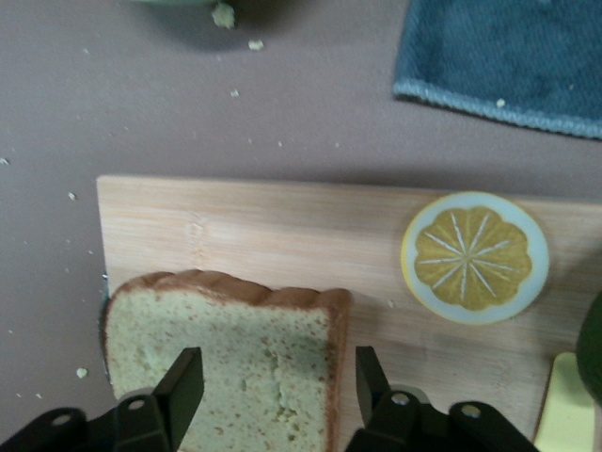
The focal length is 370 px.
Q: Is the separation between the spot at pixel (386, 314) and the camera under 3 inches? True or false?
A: False
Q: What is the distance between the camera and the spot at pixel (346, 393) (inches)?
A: 7.5 inches or so.
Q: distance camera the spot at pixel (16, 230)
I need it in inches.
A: Roughly 10.5 inches.
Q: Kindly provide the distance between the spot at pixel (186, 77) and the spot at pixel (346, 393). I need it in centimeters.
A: They're about 19.0 centimeters apart.
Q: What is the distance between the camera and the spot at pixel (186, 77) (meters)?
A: Looks like 0.197 meters.
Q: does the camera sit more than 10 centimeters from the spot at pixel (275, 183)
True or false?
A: True
